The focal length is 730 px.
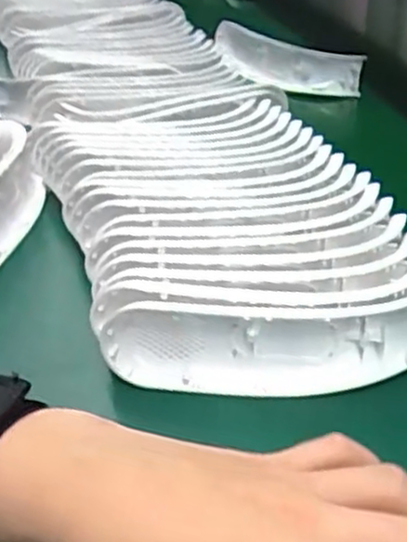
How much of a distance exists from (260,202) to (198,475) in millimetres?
271

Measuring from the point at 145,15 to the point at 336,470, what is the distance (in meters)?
0.733

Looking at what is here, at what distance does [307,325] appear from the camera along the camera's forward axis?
40.0 cm

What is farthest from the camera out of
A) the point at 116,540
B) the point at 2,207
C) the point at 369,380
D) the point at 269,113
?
the point at 269,113

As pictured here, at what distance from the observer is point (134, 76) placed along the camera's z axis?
2.285ft

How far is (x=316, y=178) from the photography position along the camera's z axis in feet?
1.730

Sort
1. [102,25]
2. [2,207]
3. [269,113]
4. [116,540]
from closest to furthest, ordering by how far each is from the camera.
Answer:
1. [116,540]
2. [2,207]
3. [269,113]
4. [102,25]

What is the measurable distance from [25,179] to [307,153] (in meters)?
0.234

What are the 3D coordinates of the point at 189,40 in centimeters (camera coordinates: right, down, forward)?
(-1.5, -25.7, 81.9)

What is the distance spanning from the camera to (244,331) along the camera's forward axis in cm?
39.9

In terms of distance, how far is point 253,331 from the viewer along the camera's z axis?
15.46 inches

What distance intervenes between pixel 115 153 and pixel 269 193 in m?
0.124

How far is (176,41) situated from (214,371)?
516 millimetres

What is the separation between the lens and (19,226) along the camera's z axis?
0.569 metres

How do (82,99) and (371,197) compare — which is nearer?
(371,197)

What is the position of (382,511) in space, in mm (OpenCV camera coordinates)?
(60, 81, 240)

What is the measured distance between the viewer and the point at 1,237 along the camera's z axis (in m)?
0.551

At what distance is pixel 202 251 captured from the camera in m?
0.436

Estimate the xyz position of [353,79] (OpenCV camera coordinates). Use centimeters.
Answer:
(16.6, -21.1, 79.4)

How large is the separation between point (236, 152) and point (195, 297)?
19.7 cm

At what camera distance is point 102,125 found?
602 millimetres

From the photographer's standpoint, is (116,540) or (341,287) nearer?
(116,540)

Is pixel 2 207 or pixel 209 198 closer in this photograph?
pixel 209 198
